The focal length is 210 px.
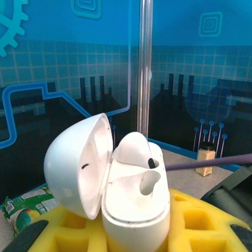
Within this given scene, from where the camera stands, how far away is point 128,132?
0.920 metres

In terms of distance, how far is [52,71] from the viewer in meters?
0.590

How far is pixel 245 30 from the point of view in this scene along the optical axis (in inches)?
24.25

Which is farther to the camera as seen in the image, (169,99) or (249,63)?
(169,99)

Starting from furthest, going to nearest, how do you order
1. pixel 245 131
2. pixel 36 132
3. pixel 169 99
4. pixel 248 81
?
pixel 169 99
pixel 245 131
pixel 248 81
pixel 36 132

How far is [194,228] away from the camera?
0.068 m

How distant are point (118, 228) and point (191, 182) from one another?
2.044 ft

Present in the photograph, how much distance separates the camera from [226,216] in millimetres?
63

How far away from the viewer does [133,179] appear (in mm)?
66

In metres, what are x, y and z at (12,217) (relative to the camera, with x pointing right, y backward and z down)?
(-0.241, -0.442, 0.193)

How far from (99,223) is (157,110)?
2.830 ft

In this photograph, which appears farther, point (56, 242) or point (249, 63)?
point (249, 63)

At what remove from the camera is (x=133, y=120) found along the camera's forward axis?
0.927 metres

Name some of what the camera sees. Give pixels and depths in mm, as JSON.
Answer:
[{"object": "open socket", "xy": [149, 184], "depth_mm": 68}, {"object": "white case", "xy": [136, 207], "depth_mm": 55}, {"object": "lid", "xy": [75, 165], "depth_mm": 53}, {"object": "rounded white bump", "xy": [135, 149], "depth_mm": 77}]

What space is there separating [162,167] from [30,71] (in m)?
0.564

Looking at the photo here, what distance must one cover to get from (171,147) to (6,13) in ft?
2.366

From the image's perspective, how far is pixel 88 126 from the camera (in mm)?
68

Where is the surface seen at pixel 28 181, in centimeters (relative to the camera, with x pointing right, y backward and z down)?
(-28.2, -60.5, 16.3)
